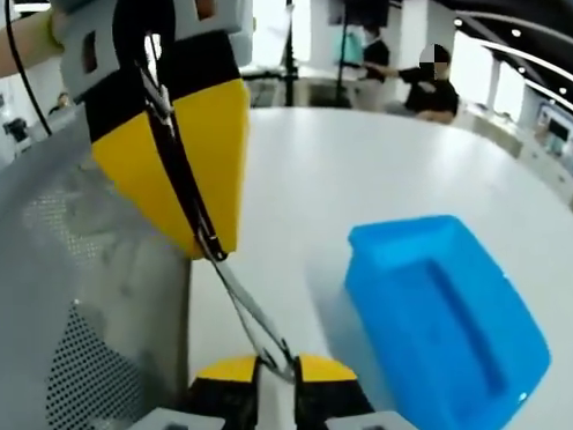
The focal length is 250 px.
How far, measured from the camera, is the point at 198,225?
0.07m

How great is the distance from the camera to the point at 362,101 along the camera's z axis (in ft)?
6.63

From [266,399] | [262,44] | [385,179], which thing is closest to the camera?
[266,399]

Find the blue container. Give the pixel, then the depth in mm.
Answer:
(445,327), 156 mm

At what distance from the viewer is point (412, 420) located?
0.09 m

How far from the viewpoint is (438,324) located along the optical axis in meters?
0.16

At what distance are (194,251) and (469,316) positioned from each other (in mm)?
222

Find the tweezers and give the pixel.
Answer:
(245, 308)

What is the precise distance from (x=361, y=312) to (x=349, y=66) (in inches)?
73.88

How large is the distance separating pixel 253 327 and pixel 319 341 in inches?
1.89

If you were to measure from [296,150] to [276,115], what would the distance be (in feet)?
0.85

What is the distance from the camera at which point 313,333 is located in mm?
160

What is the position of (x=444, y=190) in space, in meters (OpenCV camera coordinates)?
(0.261, -0.046, 0.345)

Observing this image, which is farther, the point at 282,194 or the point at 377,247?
the point at 282,194

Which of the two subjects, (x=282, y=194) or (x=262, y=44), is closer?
(x=282, y=194)

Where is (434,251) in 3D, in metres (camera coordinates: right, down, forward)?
(0.147, 0.033, 0.208)

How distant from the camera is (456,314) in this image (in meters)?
0.16

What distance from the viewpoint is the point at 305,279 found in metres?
0.20

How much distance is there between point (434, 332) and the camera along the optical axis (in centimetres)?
15.4
